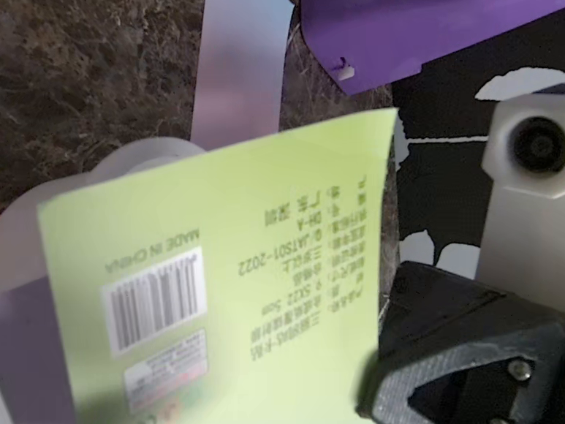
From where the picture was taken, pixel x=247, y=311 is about 4.5 inches away.
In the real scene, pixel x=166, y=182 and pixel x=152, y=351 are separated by 1.3 inches, point to point.
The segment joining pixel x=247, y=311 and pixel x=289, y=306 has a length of 0.6 inches.
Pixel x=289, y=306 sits 4.9 inches from the camera.
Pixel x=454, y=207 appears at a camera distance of 26.0 inches.
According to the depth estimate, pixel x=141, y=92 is 9.3 inches from the camera.
